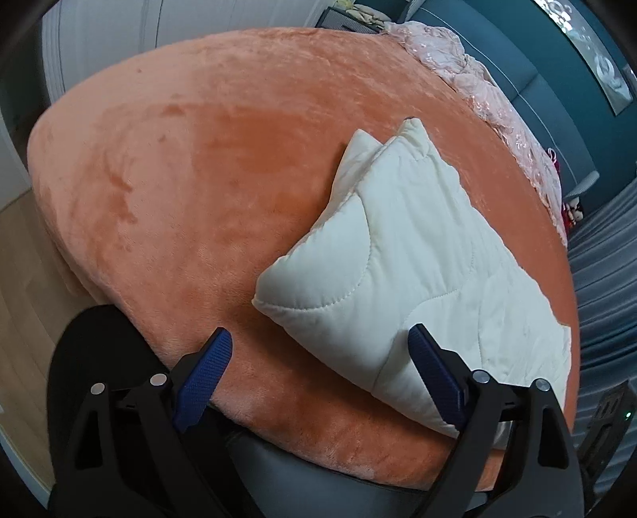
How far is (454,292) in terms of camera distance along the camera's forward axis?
0.467 feet

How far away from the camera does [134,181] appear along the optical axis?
0.433 ft

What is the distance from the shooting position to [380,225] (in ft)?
0.410

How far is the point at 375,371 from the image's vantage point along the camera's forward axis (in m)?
0.114

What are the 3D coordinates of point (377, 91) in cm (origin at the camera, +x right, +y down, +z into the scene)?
(11.0, -31.5, 36.7)

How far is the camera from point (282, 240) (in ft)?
0.547

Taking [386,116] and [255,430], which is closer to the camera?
[255,430]

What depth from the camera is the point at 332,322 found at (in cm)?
10.6

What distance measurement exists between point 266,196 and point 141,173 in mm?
101

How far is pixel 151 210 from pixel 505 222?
1.945ft

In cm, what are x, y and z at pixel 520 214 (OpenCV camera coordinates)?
(58.2, -13.4, 51.9)

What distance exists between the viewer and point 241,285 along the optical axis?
144mm

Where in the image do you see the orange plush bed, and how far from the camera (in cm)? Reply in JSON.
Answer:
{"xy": [179, 179], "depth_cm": 14.9}

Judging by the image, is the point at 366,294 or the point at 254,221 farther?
the point at 254,221

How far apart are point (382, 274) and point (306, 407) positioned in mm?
93

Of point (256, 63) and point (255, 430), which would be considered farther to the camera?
point (256, 63)

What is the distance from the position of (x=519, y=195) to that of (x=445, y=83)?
0.744m

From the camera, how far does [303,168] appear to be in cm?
20.3
